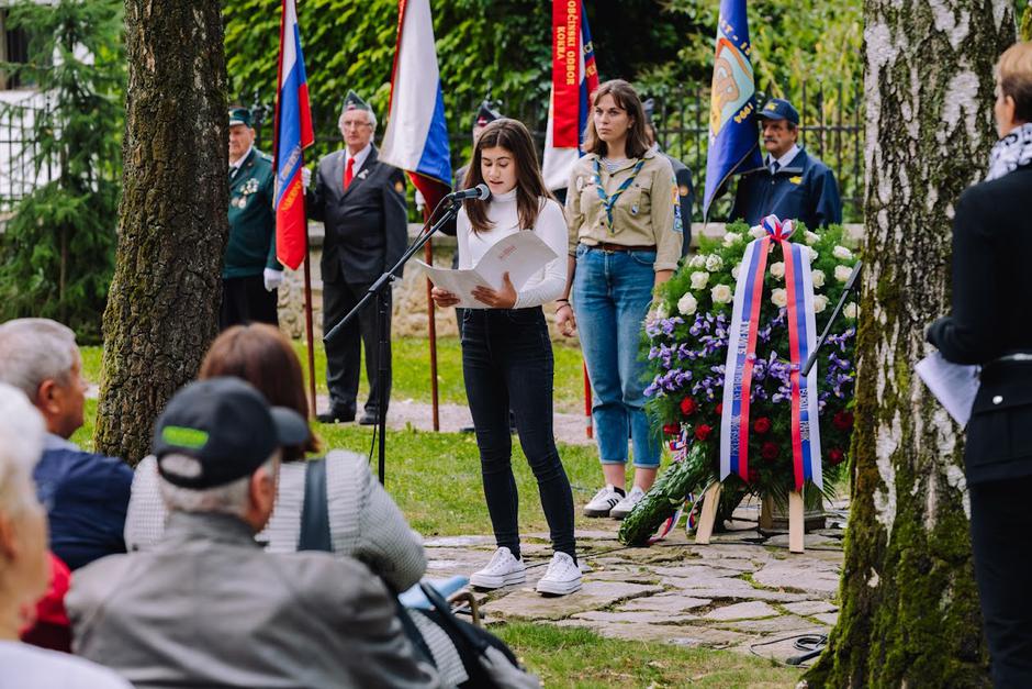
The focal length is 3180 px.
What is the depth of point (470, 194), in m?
12.594
